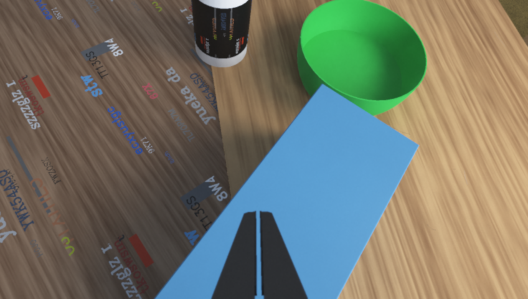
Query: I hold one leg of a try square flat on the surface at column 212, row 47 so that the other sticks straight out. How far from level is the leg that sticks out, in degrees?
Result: 0
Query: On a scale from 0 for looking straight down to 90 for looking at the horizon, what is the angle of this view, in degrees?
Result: 26
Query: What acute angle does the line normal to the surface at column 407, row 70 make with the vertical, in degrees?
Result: 76
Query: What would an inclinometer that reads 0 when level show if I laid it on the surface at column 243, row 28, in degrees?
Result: 90
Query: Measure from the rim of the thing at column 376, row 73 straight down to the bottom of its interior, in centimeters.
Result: 4
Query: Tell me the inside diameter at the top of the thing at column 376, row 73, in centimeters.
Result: 13
